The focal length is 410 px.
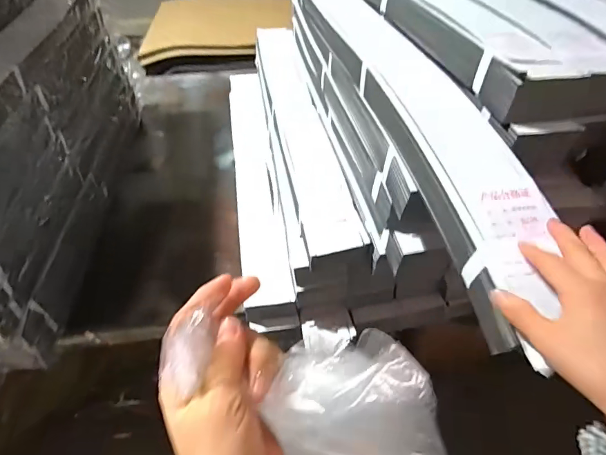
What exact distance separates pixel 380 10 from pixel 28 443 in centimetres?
177.6

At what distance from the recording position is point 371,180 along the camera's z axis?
66.6 cm

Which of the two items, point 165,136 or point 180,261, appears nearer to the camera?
point 180,261

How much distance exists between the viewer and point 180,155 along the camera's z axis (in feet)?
5.283

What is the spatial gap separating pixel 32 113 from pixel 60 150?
11.9 cm

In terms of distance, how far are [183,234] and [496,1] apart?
3.118 ft

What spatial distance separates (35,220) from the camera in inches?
32.22

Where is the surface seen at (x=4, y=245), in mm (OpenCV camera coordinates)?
(-528, 31, 723)

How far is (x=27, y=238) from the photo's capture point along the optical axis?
79.4 cm

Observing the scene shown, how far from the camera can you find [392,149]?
1.910ft

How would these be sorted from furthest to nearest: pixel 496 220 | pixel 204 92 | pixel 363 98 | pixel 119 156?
pixel 204 92
pixel 119 156
pixel 363 98
pixel 496 220

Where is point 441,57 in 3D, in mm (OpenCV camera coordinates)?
(216, -267, 641)

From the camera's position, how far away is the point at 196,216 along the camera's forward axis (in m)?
1.215

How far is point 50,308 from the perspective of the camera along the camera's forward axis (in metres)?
0.862

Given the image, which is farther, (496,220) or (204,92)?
(204,92)

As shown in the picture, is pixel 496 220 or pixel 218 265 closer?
pixel 496 220

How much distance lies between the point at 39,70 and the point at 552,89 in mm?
971

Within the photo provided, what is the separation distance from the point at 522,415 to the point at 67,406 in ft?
5.259

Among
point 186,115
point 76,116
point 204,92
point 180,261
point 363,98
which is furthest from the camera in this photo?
point 204,92

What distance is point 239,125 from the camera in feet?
4.287

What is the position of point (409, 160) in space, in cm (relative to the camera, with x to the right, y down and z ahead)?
(14.0, -8.8, 53.8)

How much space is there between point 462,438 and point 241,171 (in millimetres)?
1164

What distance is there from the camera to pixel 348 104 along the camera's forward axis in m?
0.759
